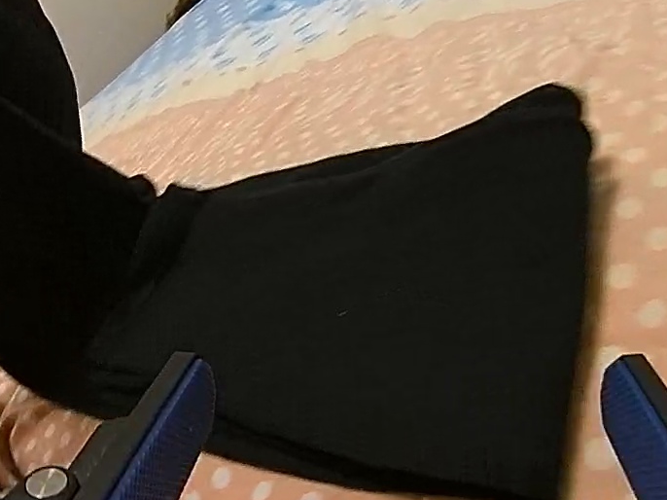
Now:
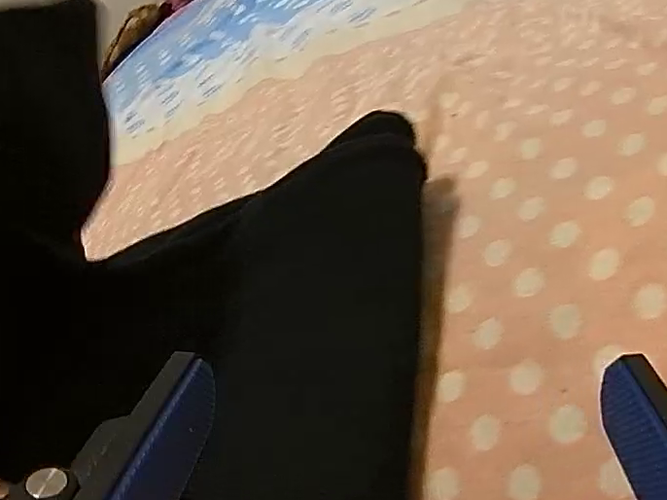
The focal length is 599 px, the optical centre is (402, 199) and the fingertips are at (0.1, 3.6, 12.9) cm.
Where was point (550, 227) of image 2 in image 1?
out of view
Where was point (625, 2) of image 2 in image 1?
out of view
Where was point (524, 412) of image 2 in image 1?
out of view
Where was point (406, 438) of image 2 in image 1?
[566, 406]
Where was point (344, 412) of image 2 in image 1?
[502, 374]
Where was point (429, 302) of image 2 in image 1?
[591, 276]
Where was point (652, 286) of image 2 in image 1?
out of view
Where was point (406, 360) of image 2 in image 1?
[571, 329]
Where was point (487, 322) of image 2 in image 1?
[651, 302]
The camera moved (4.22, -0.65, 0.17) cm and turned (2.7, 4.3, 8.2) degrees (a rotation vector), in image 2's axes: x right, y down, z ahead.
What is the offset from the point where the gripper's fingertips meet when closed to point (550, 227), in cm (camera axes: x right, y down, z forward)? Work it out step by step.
In image 1: out of view, so can't triangulate
Estimated depth ≈ 18.0 cm
Right of the camera ≈ 4.6 cm
Down from the camera ≈ 0.8 cm
From the fingertips = (right, down, depth) − fingertips = (4.6, 0.8, 18.0) − (0.1, 3.6, 12.9) = (4.5, -2.8, 5.1) cm
Between the fingers? no
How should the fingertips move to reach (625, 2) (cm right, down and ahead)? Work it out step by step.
In image 1: out of view, so can't triangulate
Estimated depth ≈ 28.0 cm
Right of the camera ≈ 11.5 cm
Down from the camera ≈ -10.1 cm
From the fingertips = (right, down, depth) − fingertips = (11.5, -10.1, 28.0) − (0.1, 3.6, 12.9) = (11.4, -13.7, 15.1) cm
Between the fingers? no
